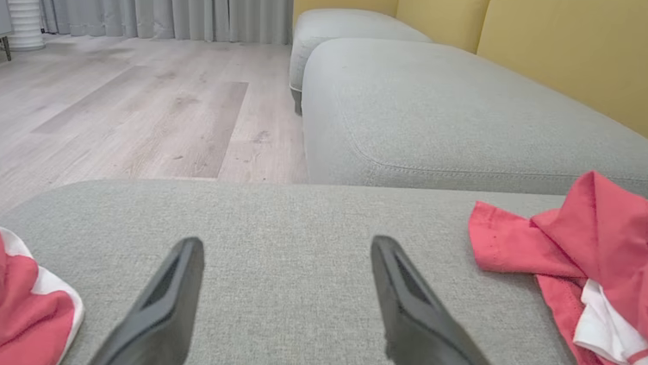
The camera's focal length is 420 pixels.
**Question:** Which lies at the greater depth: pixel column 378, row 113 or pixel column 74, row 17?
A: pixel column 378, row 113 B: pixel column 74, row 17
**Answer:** B

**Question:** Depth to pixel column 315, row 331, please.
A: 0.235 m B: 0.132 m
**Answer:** A

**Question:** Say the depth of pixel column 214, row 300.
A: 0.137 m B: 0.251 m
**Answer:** B

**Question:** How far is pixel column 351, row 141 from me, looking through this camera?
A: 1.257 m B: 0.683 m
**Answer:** B

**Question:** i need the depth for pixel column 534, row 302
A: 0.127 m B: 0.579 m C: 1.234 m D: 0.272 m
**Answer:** D

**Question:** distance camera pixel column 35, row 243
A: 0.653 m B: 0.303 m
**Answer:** B

